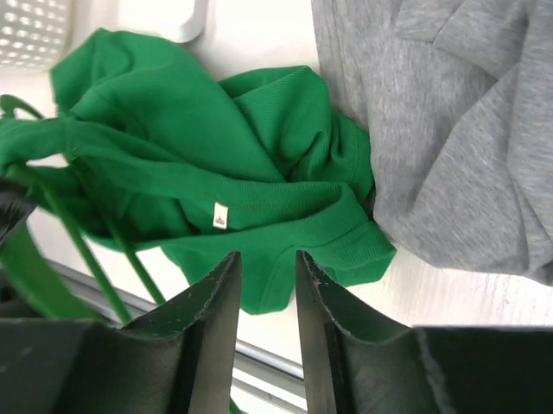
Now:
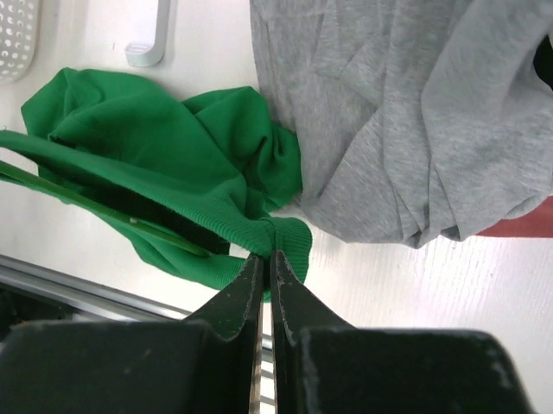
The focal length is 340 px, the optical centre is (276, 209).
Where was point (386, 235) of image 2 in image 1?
[497, 262]
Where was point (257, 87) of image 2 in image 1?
[315, 65]
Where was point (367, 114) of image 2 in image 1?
[475, 89]
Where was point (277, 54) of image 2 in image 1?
[345, 16]
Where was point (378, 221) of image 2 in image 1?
[487, 241]
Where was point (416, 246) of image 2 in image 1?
[549, 282]
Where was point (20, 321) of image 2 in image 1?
hidden
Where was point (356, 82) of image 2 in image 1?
[463, 41]
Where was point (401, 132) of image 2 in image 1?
[547, 109]
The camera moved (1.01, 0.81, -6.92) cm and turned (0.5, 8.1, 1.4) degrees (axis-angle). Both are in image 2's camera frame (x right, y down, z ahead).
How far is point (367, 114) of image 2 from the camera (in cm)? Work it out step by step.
In image 1: (475, 89)
Lens distortion: small
Corrected for the turn = (475, 89) rotated by (-0.5, -8.1, -1.4) degrees = (412, 96)
Shift in x = 412 - 367 = 45 px
Pixels from centre = 412 - 276 = 136 px
Depth = (focal length · move right - pixels from centre · move ahead) / shift = (340 · 1.01 - 136 · (-6.92)) / 45 = (343.4 - (-941.12)) / 45 = 1284.52 / 45 = 28.5 cm
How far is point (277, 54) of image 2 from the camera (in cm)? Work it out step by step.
In image 1: (345, 16)
Lens distortion: small
Corrected for the turn = (345, 16) rotated by (-0.5, -8.1, -1.4) degrees = (291, 22)
Shift in y = 22 - 54 = -32 px
Pixels from centre = 22 - 209 = -187 px
Depth = (focal length · move down - pixels from centre · move ahead) / shift = (340 · 0.81 - (-187) · (-6.92)) / (-32) = (275.4 - 1294.04) / (-32) = -1018.64 / (-32) = 31.8 cm
